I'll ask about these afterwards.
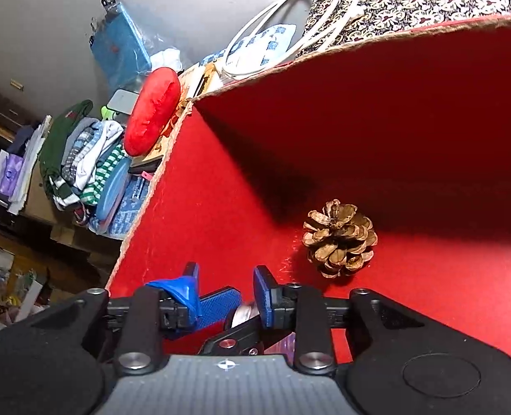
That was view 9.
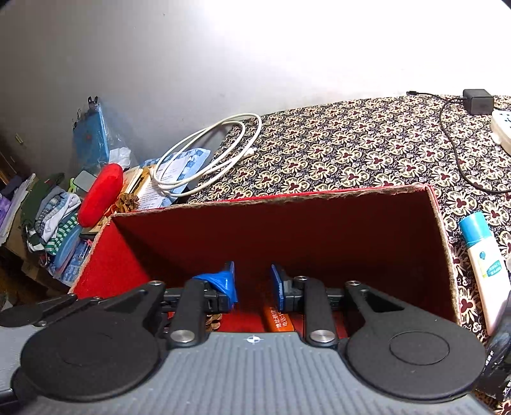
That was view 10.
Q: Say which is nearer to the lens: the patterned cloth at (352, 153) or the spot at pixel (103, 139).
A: patterned cloth at (352, 153)
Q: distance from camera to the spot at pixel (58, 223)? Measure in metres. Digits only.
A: 0.526
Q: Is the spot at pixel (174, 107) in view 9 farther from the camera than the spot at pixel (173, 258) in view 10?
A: yes
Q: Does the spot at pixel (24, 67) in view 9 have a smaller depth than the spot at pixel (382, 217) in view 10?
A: no
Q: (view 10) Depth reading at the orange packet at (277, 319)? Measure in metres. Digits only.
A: 0.211
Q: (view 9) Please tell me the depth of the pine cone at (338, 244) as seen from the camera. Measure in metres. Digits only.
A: 0.202
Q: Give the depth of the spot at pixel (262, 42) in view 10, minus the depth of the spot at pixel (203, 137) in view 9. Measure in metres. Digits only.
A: 0.188
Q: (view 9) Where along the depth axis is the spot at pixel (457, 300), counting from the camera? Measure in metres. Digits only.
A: 0.158
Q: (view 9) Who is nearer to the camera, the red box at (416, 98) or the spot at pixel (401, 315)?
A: spot at pixel (401, 315)
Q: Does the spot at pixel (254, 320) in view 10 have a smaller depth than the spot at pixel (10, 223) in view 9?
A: yes
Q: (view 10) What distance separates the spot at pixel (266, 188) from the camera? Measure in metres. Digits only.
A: 0.367
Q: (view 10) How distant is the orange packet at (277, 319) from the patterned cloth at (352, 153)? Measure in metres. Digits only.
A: 0.271
